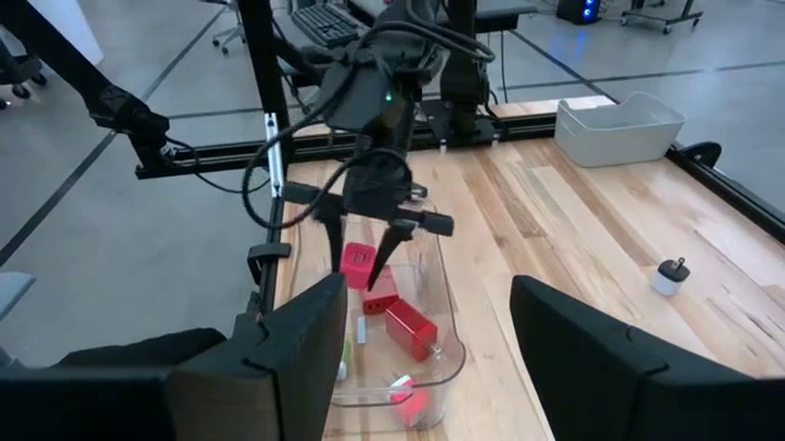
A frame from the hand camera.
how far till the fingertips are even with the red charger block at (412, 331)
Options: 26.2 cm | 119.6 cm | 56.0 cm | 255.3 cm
26.2 cm
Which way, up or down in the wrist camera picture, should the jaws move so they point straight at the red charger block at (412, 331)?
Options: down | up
down
